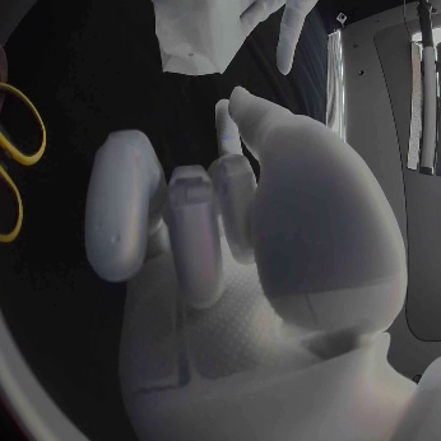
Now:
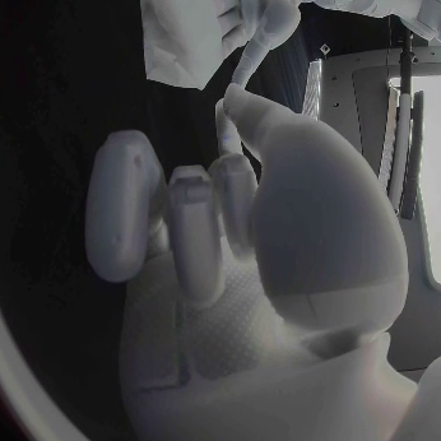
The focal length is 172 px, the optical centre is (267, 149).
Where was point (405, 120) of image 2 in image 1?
[431, 74]
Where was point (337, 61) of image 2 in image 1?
[356, 27]
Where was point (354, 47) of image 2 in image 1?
[371, 9]
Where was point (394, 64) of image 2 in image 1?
[414, 19]
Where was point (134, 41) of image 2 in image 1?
[155, 54]
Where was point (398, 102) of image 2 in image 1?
[421, 57]
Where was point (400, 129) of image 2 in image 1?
[427, 84]
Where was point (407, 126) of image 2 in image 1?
[433, 80]
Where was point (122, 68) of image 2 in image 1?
[149, 81]
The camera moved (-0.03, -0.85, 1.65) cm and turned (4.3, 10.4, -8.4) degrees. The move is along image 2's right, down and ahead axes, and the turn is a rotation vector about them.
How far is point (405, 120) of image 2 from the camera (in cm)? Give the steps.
Match in image 1: (431, 74)
Lens distortion: too large to triangulate
Depth ≈ 47.6 cm
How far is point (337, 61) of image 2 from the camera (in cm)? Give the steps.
Match in image 1: (356, 27)
Lens distortion: too large to triangulate
Depth ≈ 252.3 cm
